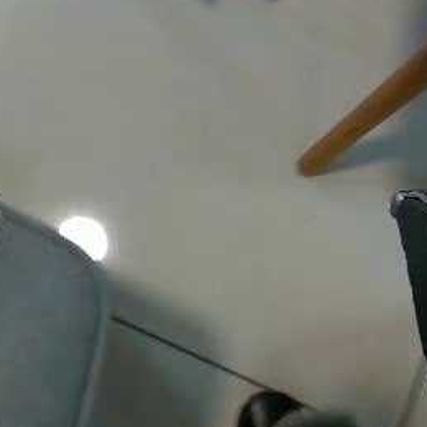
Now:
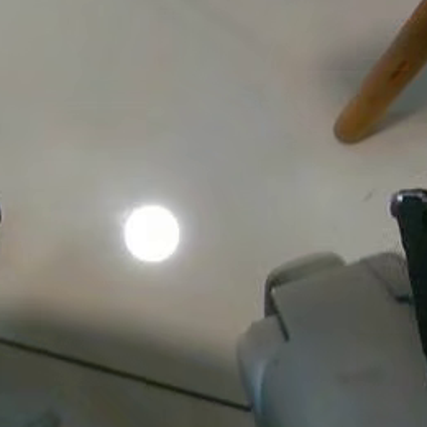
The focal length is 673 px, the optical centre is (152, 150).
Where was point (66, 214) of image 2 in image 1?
[85, 185]
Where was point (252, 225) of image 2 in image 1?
[224, 222]
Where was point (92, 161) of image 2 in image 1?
[113, 149]
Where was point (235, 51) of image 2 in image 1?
[238, 92]
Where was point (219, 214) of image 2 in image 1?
[201, 208]
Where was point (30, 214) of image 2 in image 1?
[56, 179]
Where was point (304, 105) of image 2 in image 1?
[280, 143]
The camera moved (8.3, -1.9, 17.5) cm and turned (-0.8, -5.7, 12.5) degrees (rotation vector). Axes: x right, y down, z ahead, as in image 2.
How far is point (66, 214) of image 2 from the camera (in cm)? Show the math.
Match in image 1: (85, 185)
Lens distortion: small
Corrected for the turn = (85, 185) rotated by (0.8, 5.7, -12.5) degrees = (160, 182)
Shift in x = 160 - 66 = 94 px
Pixels from centre = 160 - 152 = 8 px
Depth = (focal length * move right - pixels from centre * move ahead) / shift = (673 * 8.3 - 8 * 17.5) / 94 = (5585.9 - 140) / 94 = 5445.9 / 94 = 57.9 cm
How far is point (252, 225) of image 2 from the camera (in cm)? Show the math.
Match in image 1: (224, 222)
Lens distortion: small
Corrected for the turn = (224, 222) rotated by (0.8, 5.7, -12.5) degrees = (305, 189)
Shift in x = 305 - 252 = 53 px
Pixels from centre = 305 - 152 = 153 px
Depth = (focal length * move right - pixels from centre * move ahead) / shift = (673 * 8.3 - 153 * 17.5) / 53 = (5585.9 - 2677.5) / 53 = 2908.4 / 53 = 54.9 cm
